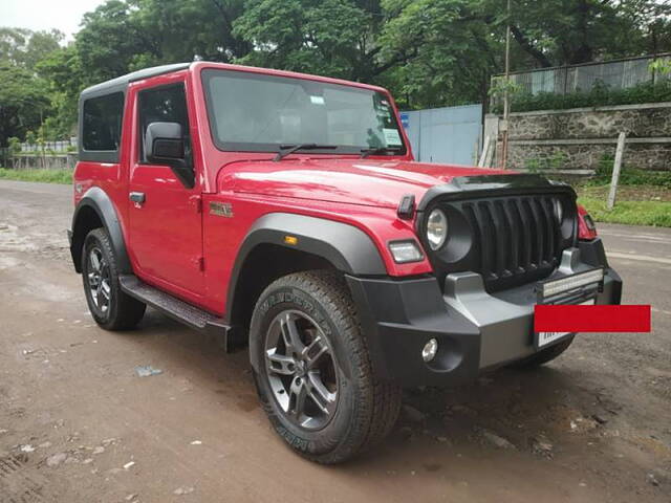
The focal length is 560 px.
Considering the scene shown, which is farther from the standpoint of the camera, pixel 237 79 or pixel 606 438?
pixel 237 79

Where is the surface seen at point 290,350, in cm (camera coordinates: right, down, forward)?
(-21, 47, 267)

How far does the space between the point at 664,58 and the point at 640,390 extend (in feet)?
46.4

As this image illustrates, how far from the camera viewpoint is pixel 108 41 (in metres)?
29.1

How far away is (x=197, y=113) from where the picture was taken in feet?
10.6

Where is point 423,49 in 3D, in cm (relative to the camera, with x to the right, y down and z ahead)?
(282, -651, 1819)

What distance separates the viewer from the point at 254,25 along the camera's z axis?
20.5m

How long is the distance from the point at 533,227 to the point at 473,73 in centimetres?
1855

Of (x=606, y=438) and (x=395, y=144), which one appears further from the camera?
(x=395, y=144)

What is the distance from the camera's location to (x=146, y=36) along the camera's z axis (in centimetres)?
2867

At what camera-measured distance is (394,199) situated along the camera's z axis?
7.79ft

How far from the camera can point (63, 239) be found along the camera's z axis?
924 cm

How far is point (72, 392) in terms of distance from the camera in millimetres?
3381

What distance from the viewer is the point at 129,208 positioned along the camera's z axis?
403 cm

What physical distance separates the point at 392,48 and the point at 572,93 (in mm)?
5918

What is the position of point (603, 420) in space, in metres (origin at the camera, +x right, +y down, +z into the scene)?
(1.42, 0.90, 3.00)

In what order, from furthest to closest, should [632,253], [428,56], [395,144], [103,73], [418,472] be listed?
[103,73]
[428,56]
[632,253]
[395,144]
[418,472]

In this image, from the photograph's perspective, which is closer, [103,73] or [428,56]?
[428,56]

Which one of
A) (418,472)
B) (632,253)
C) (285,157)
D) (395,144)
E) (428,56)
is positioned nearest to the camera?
(418,472)

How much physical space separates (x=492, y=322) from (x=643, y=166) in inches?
587

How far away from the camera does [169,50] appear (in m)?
27.0

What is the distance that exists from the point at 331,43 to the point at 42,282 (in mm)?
16216

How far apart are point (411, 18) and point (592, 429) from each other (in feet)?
53.1
